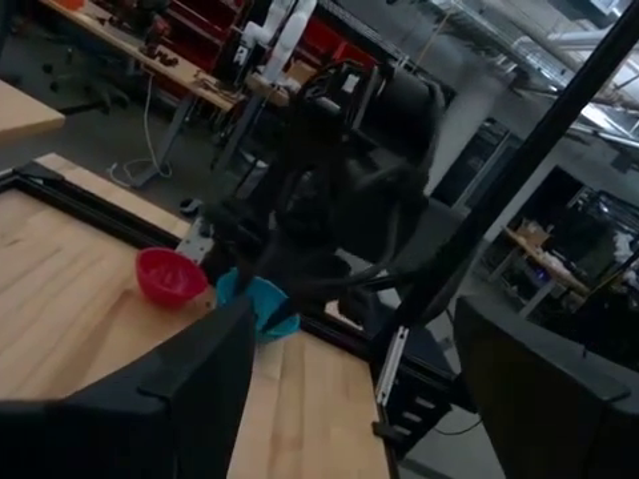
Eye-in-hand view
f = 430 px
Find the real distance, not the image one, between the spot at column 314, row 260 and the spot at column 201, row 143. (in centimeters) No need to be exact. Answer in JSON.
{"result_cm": 422}
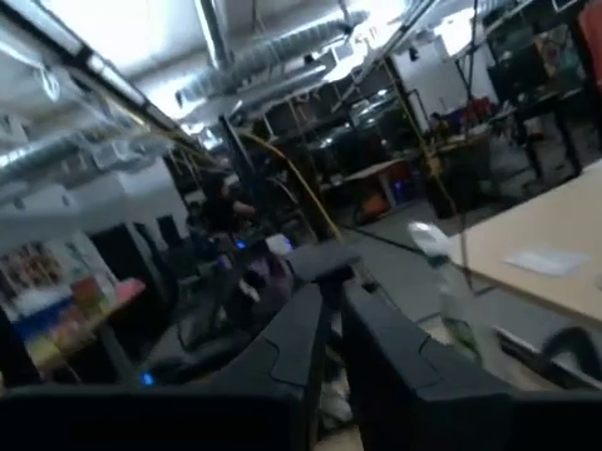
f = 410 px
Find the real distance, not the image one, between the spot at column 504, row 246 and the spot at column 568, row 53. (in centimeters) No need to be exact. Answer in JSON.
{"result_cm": 504}
